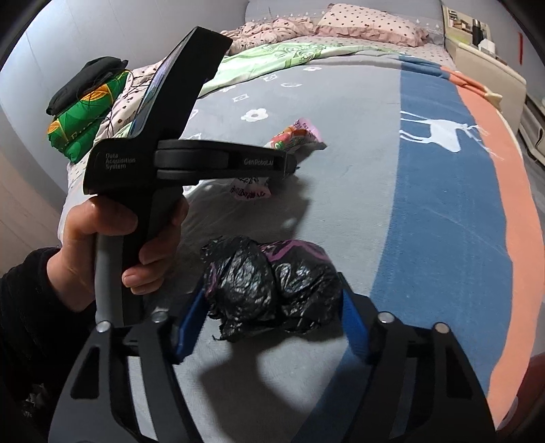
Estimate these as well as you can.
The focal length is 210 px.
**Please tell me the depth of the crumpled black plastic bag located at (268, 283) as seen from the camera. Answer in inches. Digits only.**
4

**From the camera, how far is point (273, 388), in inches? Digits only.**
4

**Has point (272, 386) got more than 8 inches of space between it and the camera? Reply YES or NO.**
NO

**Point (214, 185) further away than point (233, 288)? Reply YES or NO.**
YES

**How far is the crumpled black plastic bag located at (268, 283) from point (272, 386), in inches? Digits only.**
3

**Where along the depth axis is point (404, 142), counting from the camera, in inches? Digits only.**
8

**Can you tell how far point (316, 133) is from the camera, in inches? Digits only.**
9

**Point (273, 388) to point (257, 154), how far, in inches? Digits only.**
6

